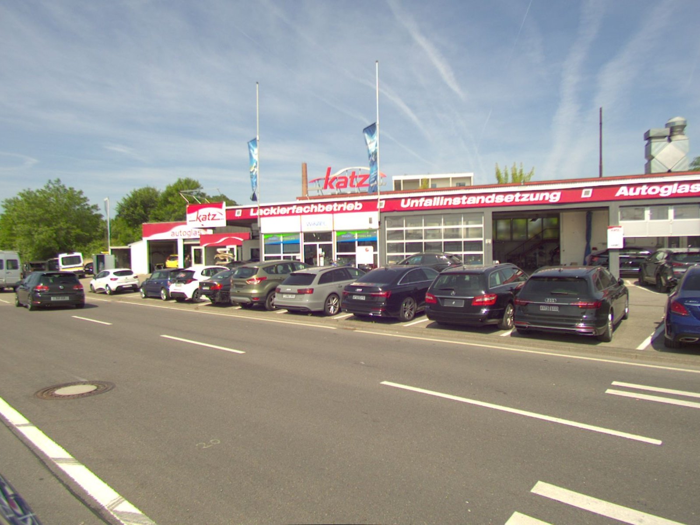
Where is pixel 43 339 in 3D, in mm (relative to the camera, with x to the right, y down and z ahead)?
(-6368, 1559, 8899)

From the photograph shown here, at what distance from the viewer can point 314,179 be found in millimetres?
32006

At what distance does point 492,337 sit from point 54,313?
1399 cm

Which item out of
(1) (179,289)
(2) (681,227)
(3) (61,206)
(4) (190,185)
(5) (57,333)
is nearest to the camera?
(5) (57,333)

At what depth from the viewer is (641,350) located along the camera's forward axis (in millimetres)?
7340

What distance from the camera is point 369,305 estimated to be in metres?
11.6

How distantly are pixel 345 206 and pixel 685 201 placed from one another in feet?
53.2

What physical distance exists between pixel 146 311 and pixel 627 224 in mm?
21402

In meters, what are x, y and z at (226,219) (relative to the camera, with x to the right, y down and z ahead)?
(-7.84, -2.63, 27.54)

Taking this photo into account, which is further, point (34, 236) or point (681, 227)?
point (34, 236)

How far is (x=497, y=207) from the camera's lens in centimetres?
2260

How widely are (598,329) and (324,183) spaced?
83.2 ft

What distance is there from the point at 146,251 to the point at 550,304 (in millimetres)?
40713

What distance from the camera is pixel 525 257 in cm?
3743

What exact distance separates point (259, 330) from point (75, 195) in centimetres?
5983

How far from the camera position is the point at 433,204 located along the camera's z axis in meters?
23.5

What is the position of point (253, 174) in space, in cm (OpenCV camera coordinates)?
(-604, -540, 2726)

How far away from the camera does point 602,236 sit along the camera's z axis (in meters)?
26.5

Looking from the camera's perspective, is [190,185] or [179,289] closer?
[179,289]

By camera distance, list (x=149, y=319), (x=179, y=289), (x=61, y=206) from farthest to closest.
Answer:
(x=61, y=206) > (x=179, y=289) > (x=149, y=319)

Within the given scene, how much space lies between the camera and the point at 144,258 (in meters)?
41.8

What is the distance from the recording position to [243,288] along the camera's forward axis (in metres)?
14.8

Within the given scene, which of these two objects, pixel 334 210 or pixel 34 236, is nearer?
pixel 334 210
